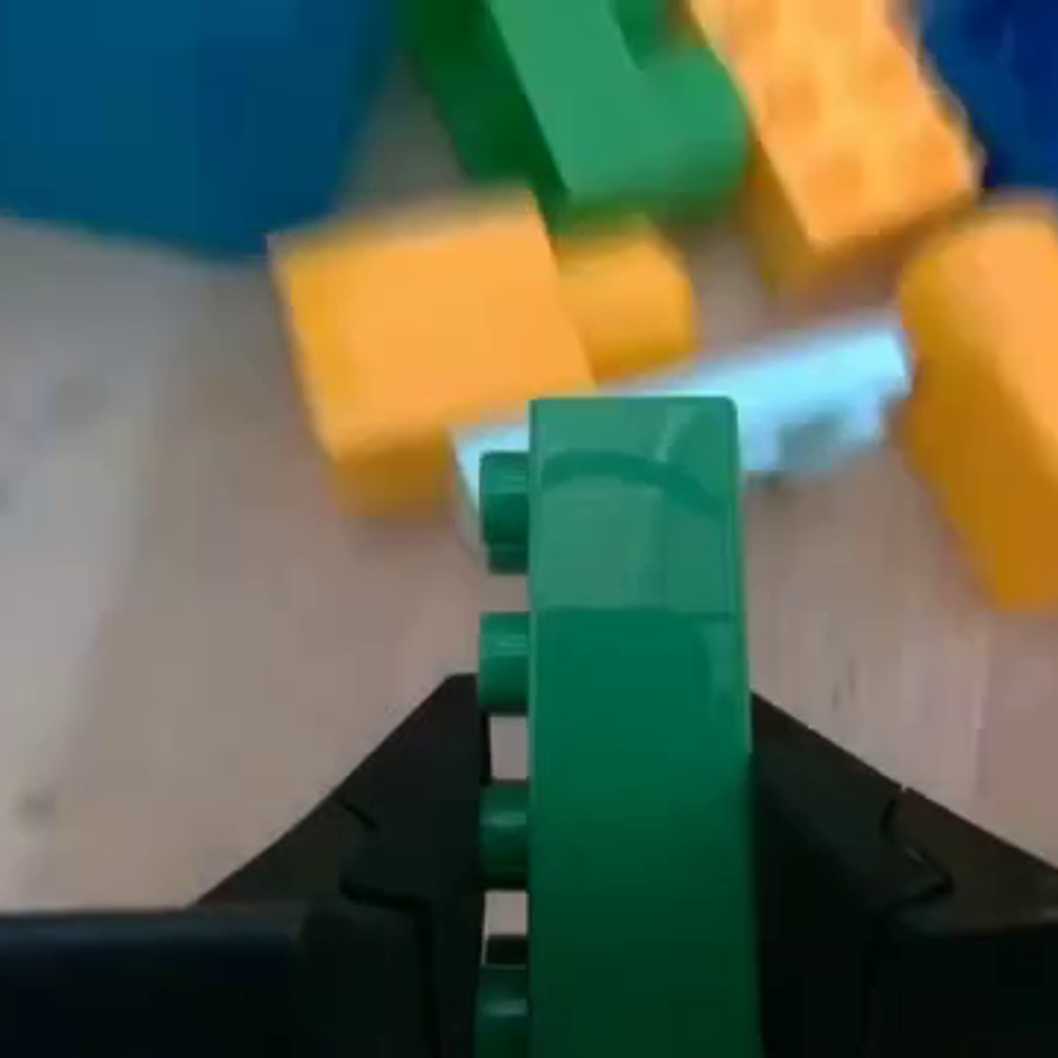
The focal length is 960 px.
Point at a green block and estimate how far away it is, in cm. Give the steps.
Position in the image: (639, 809)
Endpoints: (531, 733), (748, 724)
Size in the image = sqrt((748 - 531)^2 + (733 - 724)^2) = 217 px
Actual size: about 1.9 cm
Distance = focal length * actual size / size in the image = 960 * 1.9 / 217 = 8.4 cm
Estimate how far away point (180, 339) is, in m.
0.160
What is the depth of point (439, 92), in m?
0.170
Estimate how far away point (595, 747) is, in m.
0.084
